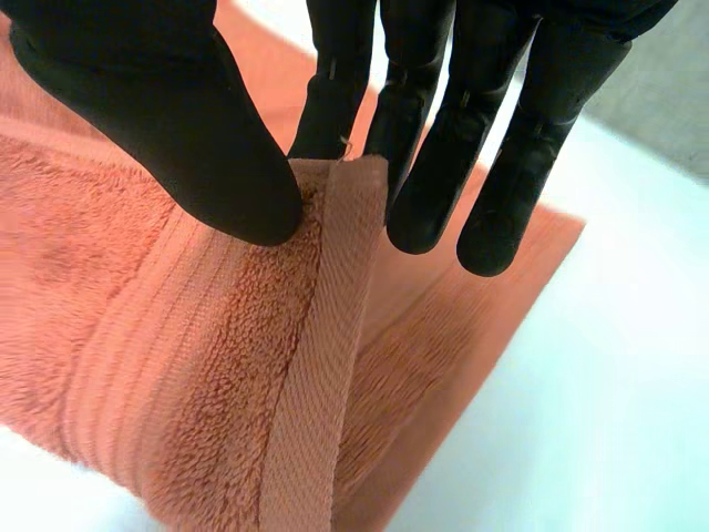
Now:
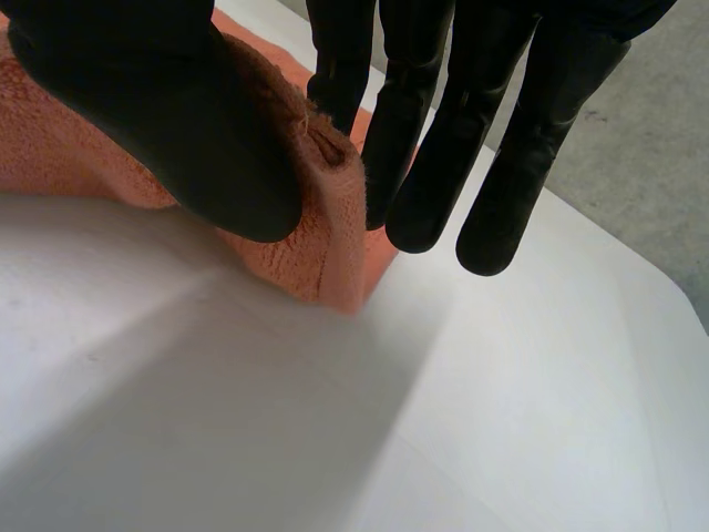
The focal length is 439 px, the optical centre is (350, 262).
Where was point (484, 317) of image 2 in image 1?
[645, 459]
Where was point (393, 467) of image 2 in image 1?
out of view
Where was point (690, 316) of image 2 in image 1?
out of view
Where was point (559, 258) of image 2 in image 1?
out of view
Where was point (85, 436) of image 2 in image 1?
out of view
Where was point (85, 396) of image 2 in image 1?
out of view
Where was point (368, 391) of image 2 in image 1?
out of view
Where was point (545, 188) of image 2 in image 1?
[707, 186]
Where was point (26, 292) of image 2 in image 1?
out of view
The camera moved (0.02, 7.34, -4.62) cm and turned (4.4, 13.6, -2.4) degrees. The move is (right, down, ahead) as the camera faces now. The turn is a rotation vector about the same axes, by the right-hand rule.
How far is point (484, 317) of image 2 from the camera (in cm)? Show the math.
In image 1: (645, 459)
Lens distortion: small
Corrected for the turn = (645, 459) rotated by (-4.4, -13.6, 2.4) degrees = (512, 484)
Shift in y = 484 - 317 = 167 px
Pixels from centre = 484 - 262 = 222 px
Depth = (focal length * move down - pixels from centre * move ahead) / shift = (439 * 7.34 - 222 * (-4.62)) / 167 = (3222.26 - (-1025.64)) / 167 = 4247.9 / 167 = 25.4 cm
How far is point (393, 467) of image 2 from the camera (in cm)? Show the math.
In image 1: out of view, so can't triangulate
Depth by eye ≈ 15.1 cm
